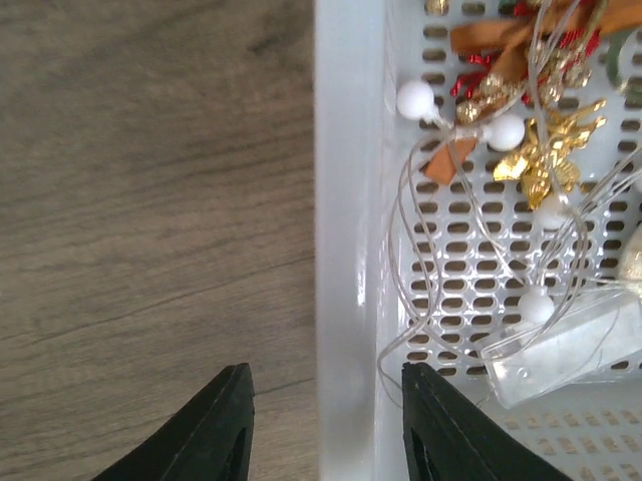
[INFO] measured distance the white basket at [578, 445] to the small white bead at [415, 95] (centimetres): 17.2
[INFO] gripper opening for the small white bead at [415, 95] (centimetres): 1.5
